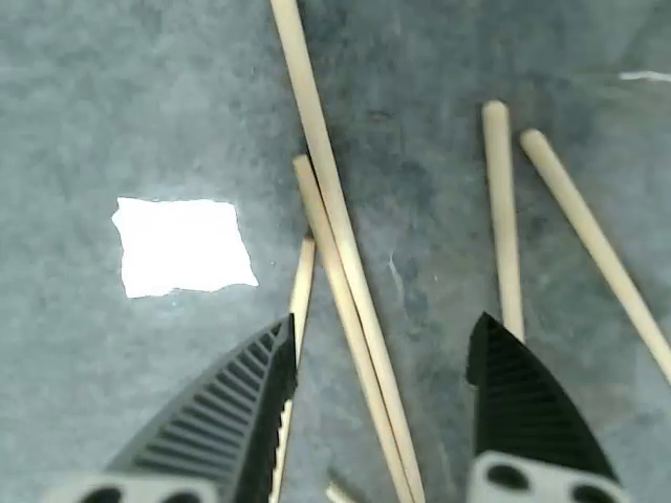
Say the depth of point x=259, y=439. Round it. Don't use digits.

Nine centimetres

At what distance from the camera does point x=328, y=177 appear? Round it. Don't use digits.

Thirteen centimetres

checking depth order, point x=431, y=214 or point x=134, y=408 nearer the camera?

Point x=431, y=214

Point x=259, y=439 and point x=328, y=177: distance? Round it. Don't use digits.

Seven centimetres

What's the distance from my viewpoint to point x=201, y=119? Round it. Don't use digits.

Thirteen centimetres

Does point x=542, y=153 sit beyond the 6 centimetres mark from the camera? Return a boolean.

True

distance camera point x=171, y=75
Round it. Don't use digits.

Twelve centimetres

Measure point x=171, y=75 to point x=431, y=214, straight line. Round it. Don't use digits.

Eight centimetres

